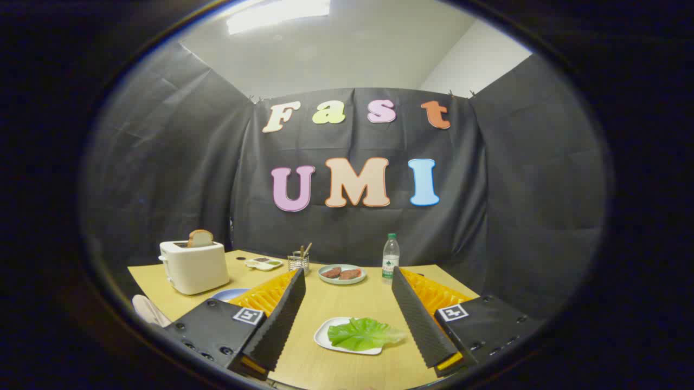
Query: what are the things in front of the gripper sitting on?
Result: they're on a light wood-look table with black cloth hung around it.
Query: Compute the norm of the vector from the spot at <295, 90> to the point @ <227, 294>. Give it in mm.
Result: About 1908 mm, straight-line.
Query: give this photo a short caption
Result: a two-jawed gripper reaches over a table set with a toaster, some food and a bottle.
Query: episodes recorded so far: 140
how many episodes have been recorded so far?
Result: 140 episodes have been recorded so far.
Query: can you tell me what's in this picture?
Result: it's a fisheye view of black and orange gripper jaws over a table with a white toaster holding bread, a lettuce leaf on a white dish, a plate of meat-like pieces and a bottle, with colorful letters reading "fast umi" on the black cloth behind.
